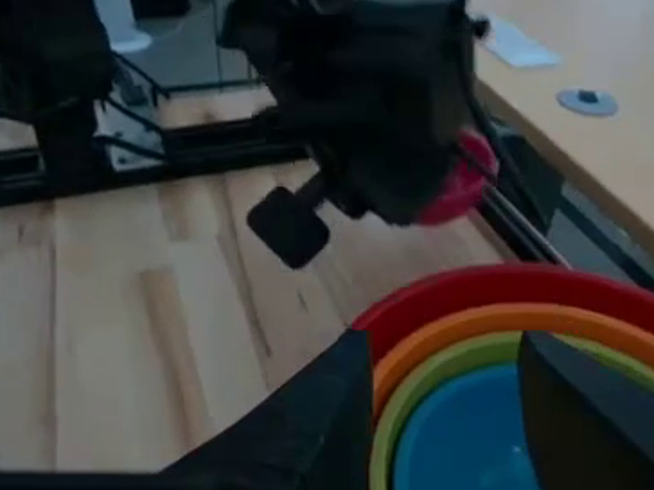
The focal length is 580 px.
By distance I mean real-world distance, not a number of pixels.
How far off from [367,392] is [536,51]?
2.867 feet

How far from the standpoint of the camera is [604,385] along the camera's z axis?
7.8 cm

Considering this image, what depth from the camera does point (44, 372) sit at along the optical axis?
43.2 centimetres

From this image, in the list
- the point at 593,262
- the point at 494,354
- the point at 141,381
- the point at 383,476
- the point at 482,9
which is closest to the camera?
the point at 383,476

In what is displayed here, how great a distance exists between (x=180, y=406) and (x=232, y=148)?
1.080 feet

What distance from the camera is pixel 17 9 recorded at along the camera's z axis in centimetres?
43.9

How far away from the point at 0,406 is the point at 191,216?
0.233 metres

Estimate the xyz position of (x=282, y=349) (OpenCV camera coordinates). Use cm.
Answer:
(-3.2, 7.9, 44.5)

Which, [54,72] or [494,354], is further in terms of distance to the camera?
[54,72]

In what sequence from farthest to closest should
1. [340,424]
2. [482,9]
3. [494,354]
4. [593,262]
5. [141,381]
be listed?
1. [482,9]
2. [593,262]
3. [141,381]
4. [494,354]
5. [340,424]

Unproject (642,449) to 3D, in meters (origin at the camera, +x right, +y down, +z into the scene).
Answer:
(0.035, 0.022, 0.060)

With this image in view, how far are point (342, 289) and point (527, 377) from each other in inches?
15.64

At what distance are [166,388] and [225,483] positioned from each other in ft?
1.321

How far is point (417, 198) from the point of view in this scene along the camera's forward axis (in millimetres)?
361

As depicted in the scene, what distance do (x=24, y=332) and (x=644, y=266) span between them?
1.731 feet

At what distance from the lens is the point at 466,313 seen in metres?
0.340

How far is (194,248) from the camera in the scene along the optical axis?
539 mm

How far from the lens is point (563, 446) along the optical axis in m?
0.080

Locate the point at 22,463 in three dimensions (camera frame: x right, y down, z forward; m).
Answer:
(-0.187, 0.136, 0.376)

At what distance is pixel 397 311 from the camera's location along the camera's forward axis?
33.0cm

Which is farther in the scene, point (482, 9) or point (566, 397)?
point (482, 9)

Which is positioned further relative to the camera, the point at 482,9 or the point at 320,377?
the point at 482,9

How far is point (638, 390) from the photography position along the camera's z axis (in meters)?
0.076
